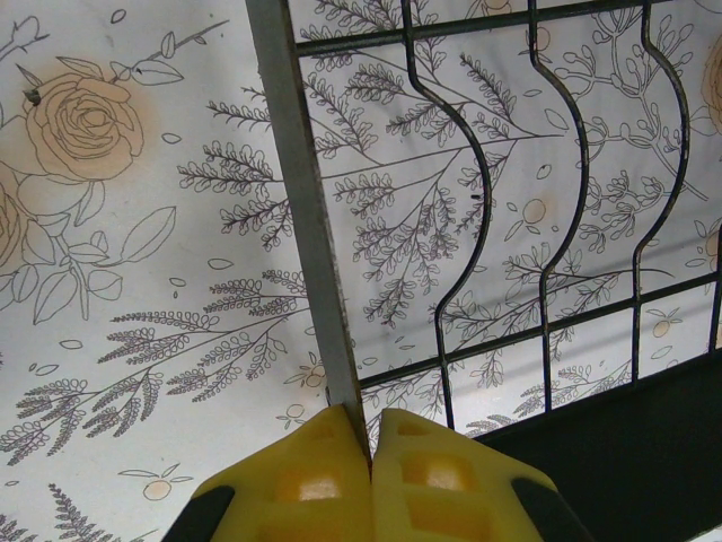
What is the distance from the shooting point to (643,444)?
13.5cm

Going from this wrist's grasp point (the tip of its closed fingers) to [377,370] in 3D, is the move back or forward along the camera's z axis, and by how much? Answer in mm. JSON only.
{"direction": "forward", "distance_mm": 62}

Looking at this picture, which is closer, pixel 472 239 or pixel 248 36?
pixel 248 36

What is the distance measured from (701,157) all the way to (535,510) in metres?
0.17

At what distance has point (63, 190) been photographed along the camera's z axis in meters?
0.11

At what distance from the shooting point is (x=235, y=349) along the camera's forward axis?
139 millimetres

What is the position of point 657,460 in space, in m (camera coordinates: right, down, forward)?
(0.087, 0.056, 0.129)

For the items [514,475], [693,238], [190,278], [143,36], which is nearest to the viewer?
[514,475]

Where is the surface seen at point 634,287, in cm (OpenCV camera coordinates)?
(11.0, 0.6, 17.8)

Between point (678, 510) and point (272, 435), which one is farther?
point (272, 435)

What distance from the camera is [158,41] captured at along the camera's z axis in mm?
110

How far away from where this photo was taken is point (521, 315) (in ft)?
0.55

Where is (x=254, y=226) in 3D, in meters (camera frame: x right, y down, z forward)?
(-0.033, -0.013, 0.130)

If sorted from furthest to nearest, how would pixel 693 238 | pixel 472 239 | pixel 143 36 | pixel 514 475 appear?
pixel 693 238
pixel 472 239
pixel 143 36
pixel 514 475

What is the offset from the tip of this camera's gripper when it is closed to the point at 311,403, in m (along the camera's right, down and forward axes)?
(-0.020, 0.011, 0.059)

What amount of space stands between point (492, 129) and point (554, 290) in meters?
0.07

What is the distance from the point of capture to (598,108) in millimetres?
150

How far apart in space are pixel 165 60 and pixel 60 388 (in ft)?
0.32

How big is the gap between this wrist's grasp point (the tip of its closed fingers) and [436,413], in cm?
8.2

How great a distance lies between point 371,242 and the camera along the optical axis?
0.464ft

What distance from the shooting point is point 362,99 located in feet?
0.42

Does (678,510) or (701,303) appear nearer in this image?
(678,510)

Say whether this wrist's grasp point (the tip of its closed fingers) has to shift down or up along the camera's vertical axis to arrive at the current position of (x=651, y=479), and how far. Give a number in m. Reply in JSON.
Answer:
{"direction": "down", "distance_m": 0.025}

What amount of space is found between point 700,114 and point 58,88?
0.21 metres

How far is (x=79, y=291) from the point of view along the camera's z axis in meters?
0.12

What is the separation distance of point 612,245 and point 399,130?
98 mm
